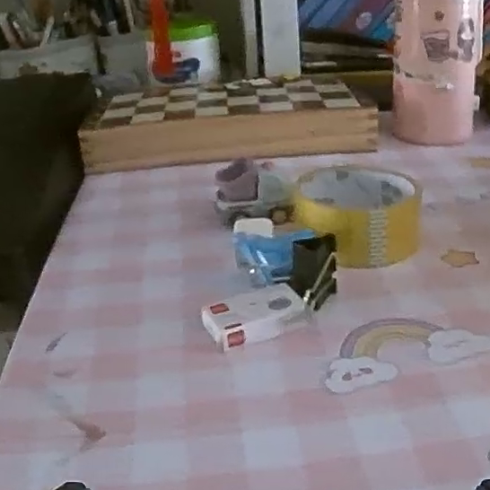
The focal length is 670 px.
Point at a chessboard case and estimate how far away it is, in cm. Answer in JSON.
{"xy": [310, 116], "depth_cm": 61.2}
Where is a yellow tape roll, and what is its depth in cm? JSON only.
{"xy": [385, 225], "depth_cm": 43.4}
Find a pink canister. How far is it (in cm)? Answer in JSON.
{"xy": [441, 19], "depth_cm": 58.4}
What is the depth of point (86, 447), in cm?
31.6
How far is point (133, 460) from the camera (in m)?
0.307
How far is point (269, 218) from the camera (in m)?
0.507
